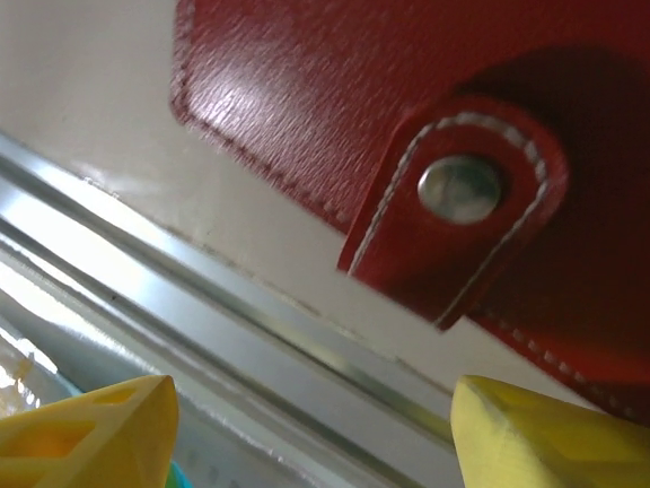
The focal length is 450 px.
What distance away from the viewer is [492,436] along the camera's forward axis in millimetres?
76

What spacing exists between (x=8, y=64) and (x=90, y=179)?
0.122 ft

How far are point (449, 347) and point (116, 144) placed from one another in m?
0.10

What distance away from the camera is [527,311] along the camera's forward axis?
76 millimetres

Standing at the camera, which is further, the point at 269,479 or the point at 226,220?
the point at 269,479

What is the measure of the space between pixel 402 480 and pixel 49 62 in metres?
0.15

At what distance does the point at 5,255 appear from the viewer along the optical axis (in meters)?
0.17

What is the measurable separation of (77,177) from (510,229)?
0.12 metres

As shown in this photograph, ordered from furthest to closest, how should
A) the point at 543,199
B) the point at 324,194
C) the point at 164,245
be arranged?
the point at 164,245 → the point at 324,194 → the point at 543,199

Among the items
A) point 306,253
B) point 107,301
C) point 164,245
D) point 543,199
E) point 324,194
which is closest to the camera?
point 543,199

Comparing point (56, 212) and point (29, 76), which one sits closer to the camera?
point (29, 76)

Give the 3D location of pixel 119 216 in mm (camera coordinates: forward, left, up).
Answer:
(128, 61, 8)

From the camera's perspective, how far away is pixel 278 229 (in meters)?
0.10

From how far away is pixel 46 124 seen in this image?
0.403 ft

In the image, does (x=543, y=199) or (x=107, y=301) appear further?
(x=107, y=301)

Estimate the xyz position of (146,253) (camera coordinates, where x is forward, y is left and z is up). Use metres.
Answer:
(0.131, 0.054, -0.003)

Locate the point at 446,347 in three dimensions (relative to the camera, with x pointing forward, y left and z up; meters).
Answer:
(0.100, -0.027, -0.023)

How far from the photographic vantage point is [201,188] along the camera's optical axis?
109 millimetres

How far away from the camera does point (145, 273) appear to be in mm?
137

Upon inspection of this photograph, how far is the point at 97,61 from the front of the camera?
10.4 cm

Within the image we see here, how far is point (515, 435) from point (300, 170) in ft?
0.19

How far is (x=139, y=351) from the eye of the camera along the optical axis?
15.5 centimetres

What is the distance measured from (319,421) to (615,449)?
84mm
